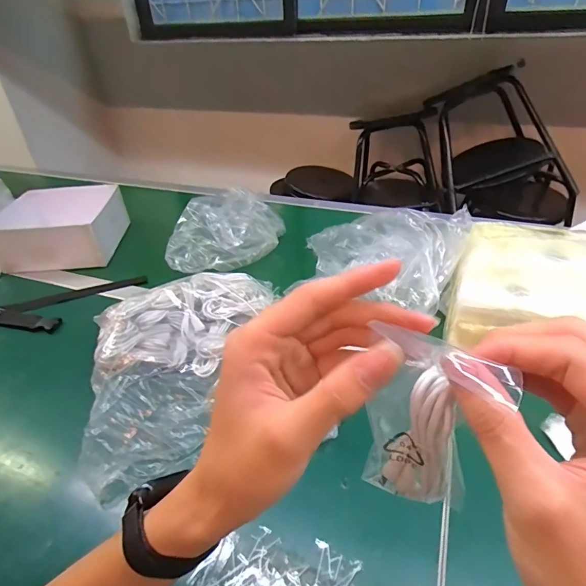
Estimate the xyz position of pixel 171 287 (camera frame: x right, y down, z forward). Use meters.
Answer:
(-0.178, -0.008, 0.583)

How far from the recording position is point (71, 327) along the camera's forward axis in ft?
2.162

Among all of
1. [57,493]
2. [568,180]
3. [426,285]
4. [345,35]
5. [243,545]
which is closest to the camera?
[243,545]

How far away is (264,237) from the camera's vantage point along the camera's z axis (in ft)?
2.535

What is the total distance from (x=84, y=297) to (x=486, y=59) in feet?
5.934

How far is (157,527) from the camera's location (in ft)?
0.678

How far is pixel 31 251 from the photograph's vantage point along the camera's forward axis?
0.728 metres

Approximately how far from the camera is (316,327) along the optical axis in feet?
0.676

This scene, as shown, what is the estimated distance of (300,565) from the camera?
0.361 metres

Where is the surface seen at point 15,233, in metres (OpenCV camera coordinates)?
(-0.508, -0.108, 0.730)

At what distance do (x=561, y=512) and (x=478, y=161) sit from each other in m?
1.629

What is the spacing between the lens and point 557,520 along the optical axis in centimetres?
13.7

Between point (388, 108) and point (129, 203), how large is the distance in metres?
1.461

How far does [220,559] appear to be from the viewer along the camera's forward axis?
36.1 centimetres

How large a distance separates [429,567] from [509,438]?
282 millimetres

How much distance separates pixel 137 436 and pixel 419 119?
138.0cm

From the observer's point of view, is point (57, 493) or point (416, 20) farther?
point (416, 20)

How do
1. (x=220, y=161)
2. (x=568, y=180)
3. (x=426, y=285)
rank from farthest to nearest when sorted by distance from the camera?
(x=220, y=161) > (x=568, y=180) > (x=426, y=285)

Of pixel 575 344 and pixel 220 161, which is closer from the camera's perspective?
pixel 575 344

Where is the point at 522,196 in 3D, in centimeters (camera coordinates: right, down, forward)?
(89.1, -37.6, 155.0)

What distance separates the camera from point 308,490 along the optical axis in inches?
16.32

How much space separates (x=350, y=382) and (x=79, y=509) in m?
0.408

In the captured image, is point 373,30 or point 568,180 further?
point 373,30
